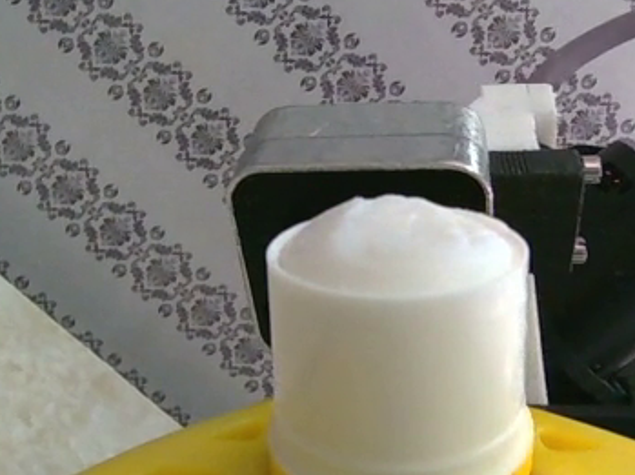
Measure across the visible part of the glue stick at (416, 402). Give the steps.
Real size: about 2.3 cm
Opposite edges: (273, 404), (524, 401)
Size in pixels = sqrt((524 - 273)^2 + (404 - 401)^2) = 251 px
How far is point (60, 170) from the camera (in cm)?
68.0
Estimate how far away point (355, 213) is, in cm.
6.3
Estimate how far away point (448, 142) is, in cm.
11.9
